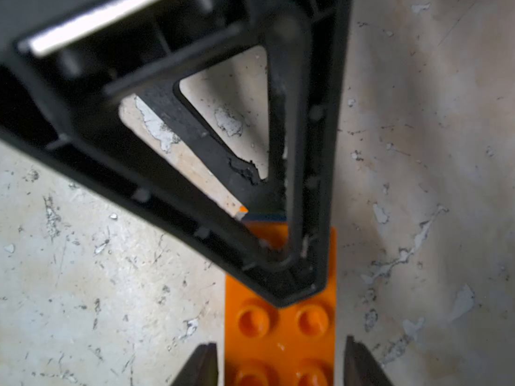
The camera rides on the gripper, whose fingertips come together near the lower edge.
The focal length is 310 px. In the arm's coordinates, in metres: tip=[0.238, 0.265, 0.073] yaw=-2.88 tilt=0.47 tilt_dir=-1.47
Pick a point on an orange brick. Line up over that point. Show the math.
Orange brick: pixel (280, 375)
Where the gripper would land: (272, 362)
Error right in the image ≈ 0.002 m
Error up in the image ≈ -0.003 m
Image right, in the arm's axes = (cos(yaw), sin(yaw)) = (cos(-2.88), sin(-2.88)) = (-0.966, -0.259)
Image up, in the arm's axes = (-sin(yaw), cos(yaw)) = (0.259, -0.966)
Move = error right × image right + error up × image up = 0.002 × (-0.966, -0.259) + (-0.003) × (0.259, -0.966) = (-0.003, 0.002) m
New position = tip + move = (0.238, 0.265) + (-0.003, 0.002) = (0.235, 0.267) m
Length of the move = √((-0.003)² + 0.002²) = 0.004 m
Lined up before the move (within 0.02 m)? 0.004 < 0.02, so yes
